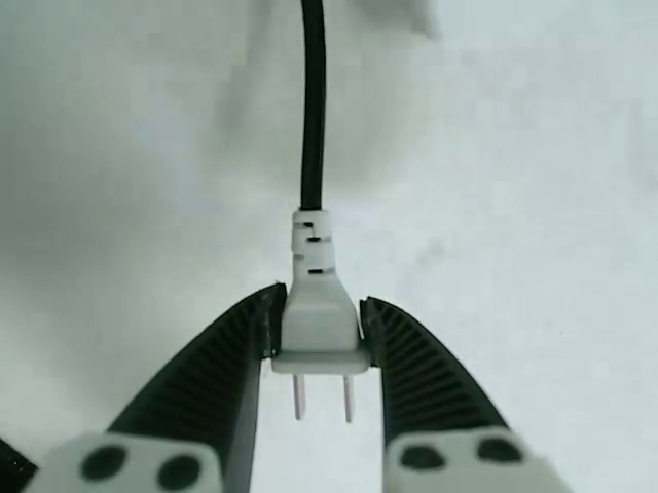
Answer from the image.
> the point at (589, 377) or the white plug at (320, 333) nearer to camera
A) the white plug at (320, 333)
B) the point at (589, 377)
A
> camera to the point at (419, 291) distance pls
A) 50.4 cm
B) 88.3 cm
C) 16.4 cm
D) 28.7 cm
C
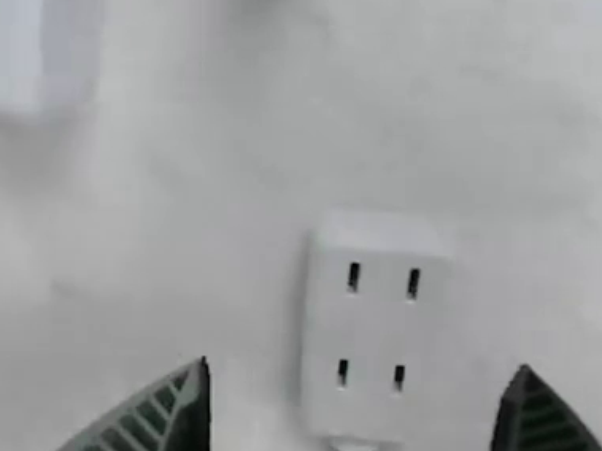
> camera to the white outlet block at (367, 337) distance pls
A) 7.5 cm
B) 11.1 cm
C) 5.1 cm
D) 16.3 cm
D
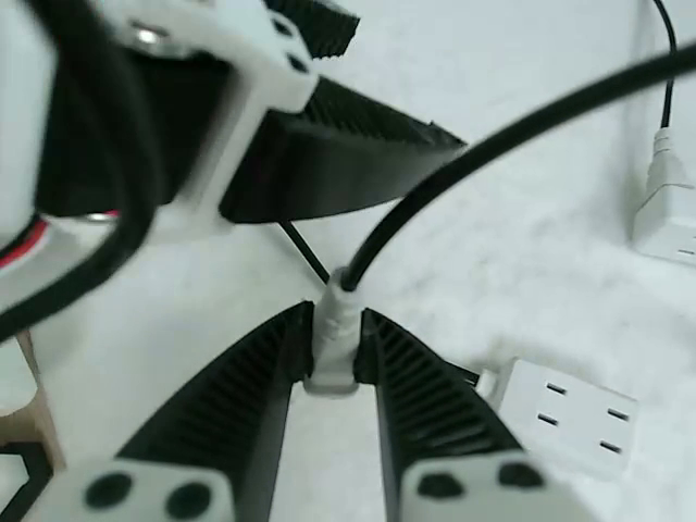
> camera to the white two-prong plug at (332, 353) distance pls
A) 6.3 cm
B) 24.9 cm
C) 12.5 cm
C
